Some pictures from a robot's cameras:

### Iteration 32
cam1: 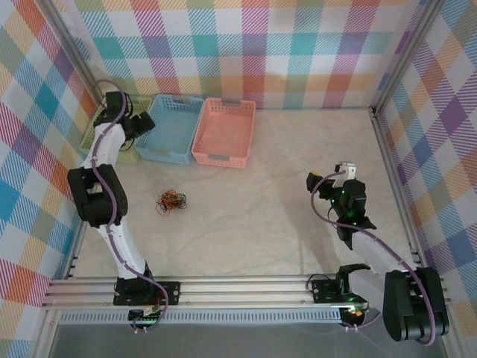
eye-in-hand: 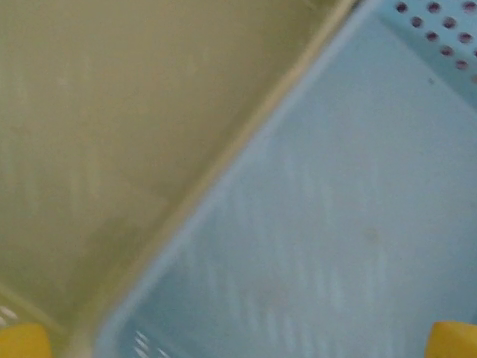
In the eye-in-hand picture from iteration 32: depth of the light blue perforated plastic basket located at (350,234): 25.7 cm.

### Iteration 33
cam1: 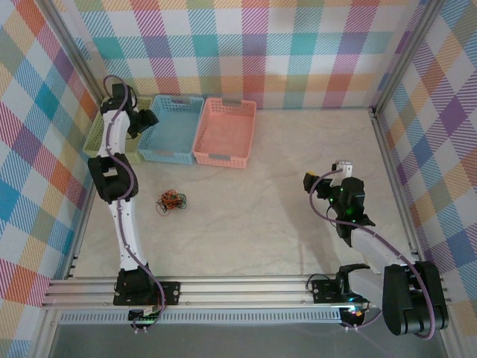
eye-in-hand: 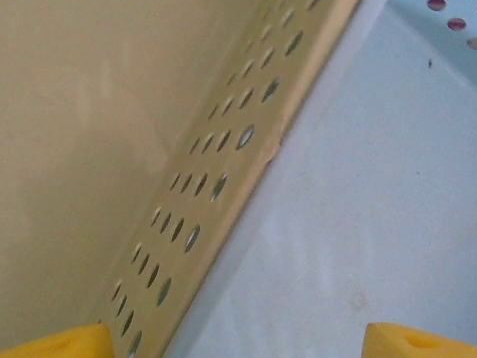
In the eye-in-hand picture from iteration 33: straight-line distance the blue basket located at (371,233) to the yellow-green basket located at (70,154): 14.4 cm.
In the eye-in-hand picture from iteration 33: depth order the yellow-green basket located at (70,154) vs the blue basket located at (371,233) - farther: The blue basket.
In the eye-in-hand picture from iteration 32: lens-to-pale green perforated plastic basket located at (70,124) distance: 22.8 cm.
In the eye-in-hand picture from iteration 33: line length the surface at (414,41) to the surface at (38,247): 20.2 cm.
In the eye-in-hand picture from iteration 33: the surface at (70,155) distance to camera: 15.4 cm.
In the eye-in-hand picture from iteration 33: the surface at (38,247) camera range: 15.0 cm.
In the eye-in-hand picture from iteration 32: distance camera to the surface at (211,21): 26.4 cm.
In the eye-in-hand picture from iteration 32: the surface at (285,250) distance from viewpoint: 24.5 cm.
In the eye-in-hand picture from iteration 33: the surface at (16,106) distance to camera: 14.8 cm.
